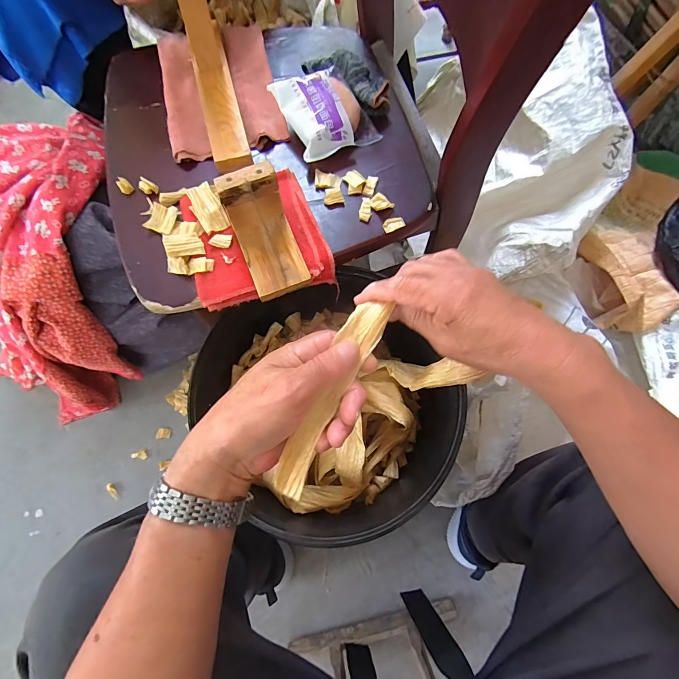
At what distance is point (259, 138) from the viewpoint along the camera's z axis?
1.468 ft

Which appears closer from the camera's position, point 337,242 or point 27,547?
point 337,242

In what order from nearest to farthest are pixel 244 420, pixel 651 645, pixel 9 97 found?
1. pixel 244 420
2. pixel 651 645
3. pixel 9 97

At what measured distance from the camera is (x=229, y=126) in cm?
43.9

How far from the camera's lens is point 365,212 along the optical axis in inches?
16.65

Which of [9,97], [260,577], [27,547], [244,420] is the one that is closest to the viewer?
[244,420]

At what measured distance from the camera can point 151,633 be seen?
0.20m

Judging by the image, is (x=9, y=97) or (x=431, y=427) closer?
(x=431, y=427)

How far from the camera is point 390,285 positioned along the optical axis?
26.7 centimetres

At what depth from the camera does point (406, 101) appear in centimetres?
49.5

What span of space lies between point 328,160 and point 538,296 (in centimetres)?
52.4

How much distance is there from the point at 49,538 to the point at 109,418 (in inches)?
9.95

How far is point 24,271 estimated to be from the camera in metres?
0.54

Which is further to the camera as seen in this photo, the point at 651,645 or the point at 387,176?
the point at 387,176

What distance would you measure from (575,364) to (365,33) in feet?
1.89

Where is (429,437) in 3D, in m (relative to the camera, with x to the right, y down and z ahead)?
(0.144, 0.157, 0.549)

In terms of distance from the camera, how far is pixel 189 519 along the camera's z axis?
0.22 meters

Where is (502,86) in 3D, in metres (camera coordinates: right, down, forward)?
(0.138, -0.214, 0.292)

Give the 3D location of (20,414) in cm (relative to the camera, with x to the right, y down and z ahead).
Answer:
(-72.3, 17.0, 78.2)

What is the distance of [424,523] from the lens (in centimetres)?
71.6

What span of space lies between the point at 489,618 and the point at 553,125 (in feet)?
3.09

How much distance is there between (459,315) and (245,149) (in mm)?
348

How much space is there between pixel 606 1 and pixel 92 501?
1.54 m
